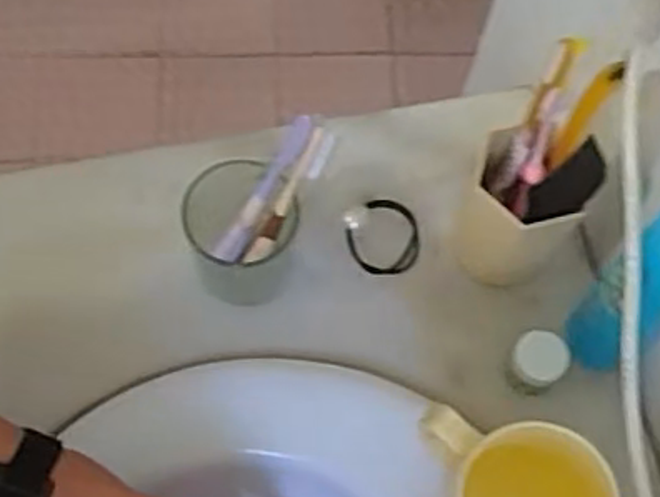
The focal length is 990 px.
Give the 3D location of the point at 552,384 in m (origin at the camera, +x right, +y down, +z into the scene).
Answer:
(0.147, 0.090, 0.652)

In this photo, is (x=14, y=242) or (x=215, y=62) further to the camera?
(x=215, y=62)

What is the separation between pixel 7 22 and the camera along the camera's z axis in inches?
67.74

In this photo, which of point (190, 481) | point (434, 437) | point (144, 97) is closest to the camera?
point (434, 437)

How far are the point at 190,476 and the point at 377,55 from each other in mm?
1183

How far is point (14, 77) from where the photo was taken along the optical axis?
1670 mm

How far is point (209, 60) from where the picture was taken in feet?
5.607

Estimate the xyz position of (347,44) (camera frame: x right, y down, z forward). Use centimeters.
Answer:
(3.0, -35.3, 172.4)

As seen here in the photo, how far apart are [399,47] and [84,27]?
55.1 centimetres

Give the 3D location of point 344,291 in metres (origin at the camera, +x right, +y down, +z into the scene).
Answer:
(0.010, 0.029, 0.681)

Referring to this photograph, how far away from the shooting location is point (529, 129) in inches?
24.15

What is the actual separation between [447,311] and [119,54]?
3.775 ft

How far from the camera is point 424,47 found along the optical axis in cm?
171.4

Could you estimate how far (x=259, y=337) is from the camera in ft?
2.192

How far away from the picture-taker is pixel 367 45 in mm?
1719

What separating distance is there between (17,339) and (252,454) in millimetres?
173

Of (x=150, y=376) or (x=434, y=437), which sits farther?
(x=150, y=376)

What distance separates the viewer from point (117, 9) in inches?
69.56

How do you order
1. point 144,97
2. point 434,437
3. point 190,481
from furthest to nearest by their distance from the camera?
point 144,97 → point 190,481 → point 434,437

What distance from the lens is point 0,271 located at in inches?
26.08

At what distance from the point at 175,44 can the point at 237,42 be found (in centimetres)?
11.0

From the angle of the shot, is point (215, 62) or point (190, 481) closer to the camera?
point (190, 481)

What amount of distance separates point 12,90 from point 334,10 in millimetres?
562
